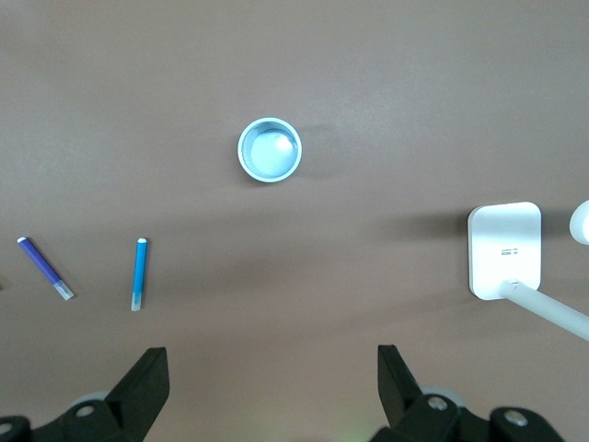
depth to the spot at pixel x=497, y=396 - 67cm
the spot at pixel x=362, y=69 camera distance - 57cm
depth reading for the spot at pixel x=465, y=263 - 63cm
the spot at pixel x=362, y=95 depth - 58cm
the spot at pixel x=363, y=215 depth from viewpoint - 61cm
